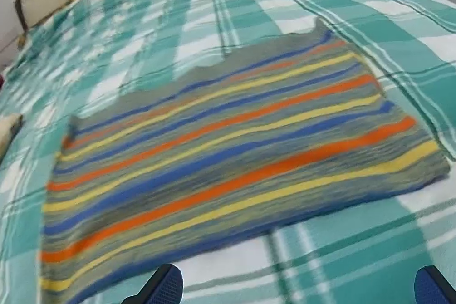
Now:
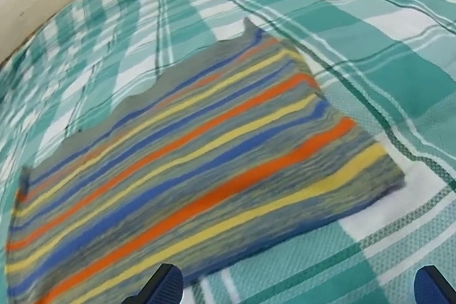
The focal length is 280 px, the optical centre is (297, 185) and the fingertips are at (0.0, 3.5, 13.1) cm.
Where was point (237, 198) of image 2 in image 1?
[315, 166]
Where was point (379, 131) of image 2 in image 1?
[431, 132]
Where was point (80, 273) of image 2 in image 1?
[141, 216]
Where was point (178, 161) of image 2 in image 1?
[258, 128]
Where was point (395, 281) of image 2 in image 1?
[441, 247]
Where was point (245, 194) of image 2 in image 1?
[323, 164]
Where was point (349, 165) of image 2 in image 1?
[409, 153]
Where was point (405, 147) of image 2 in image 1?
[448, 150]
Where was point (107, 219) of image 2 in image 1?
[179, 169]
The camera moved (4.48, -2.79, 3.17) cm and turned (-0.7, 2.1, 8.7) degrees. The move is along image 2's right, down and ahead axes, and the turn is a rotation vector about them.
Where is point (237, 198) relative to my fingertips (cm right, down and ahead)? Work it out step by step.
Same point in image 1: (315, 166)
Lens distortion: small
Corrected for the turn = (315, 166) rotated by (0.7, -2.1, -8.7) degrees = (301, 161)
Shift in x = 301 - 237 = 64 px
Pixels from centre = 301 - 297 = 4 px
Depth = (focal length * move right - pixels from centre * move ahead) / shift = (280 * 4.48 - 4 * 3.17) / 64 = (1254.4 - 12.68) / 64 = 1241.72 / 64 = 19.4 cm
Right of the camera = (x - centre x) * depth / focal length = (237 - 297) * 19.4 / 280 = -4.2 cm
Down from the camera = (y - centre y) * depth / focal length = (198 - 185) * 19.4 / 280 = 0.9 cm
Offset = (right, down, depth) - fingertips = (-4.2, 0.9, 19.4) - (0.0, 3.5, 13.1) = (-4.2, -2.6, 6.3) cm
Between the fingers? no
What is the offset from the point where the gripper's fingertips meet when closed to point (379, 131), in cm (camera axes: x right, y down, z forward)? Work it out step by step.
Same point in image 1: (431, 132)
Lens distortion: too large to triangulate
Estimated depth ≈ 24.4 cm
Right of the camera ≈ 7.4 cm
Down from the camera ≈ -4.9 cm
Offset = (right, down, depth) - fingertips = (7.4, -4.9, 24.4) - (0.0, 3.5, 13.1) = (7.4, -8.4, 11.3) cm
Between the fingers? no
